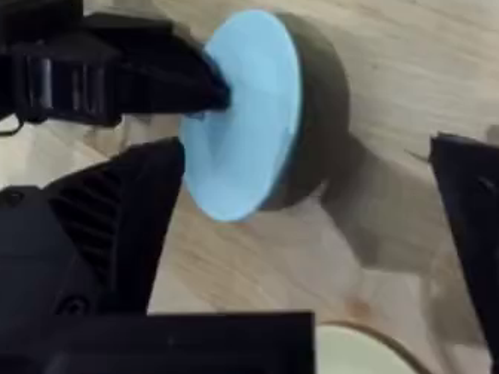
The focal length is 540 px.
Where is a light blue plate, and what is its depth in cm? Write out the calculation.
Location: (239, 140)
Edge pixels: (212, 216), (274, 16)
Size in pixels = √((274 − 212)² + (216 − 16)²) = 209 px
Physical size ≈ 11.1 cm
Distance from the camera = focal length × physical size ÷ size in pixels = 540 × 11.1 ÷ 209 = 28.7 cm
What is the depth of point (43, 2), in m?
0.294
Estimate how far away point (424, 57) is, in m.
0.263
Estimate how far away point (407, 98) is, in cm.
26.6
